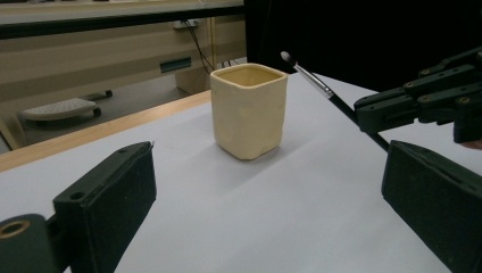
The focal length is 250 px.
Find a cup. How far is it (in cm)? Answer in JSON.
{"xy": [248, 108], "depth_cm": 29.0}
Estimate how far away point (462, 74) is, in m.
0.19
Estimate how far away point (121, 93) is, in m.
2.14
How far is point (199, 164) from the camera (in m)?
0.34
